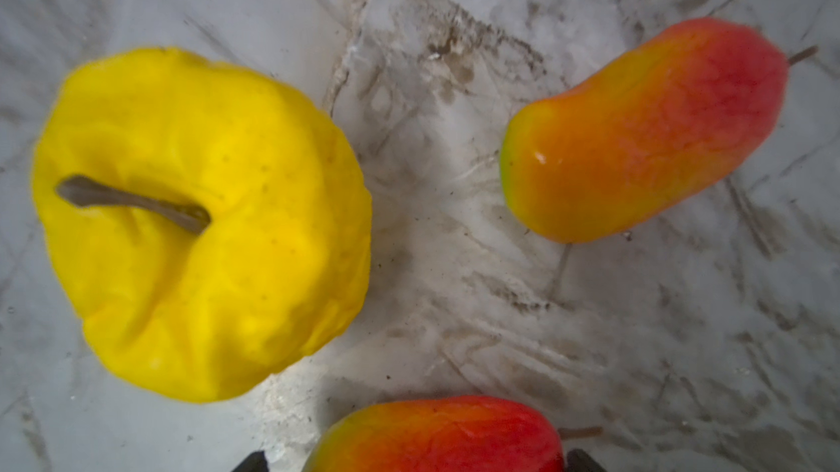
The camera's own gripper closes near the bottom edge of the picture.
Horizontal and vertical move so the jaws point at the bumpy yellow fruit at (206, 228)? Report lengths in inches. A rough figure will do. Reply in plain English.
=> Move the gripper 1 inch to the left and 3 inches up.
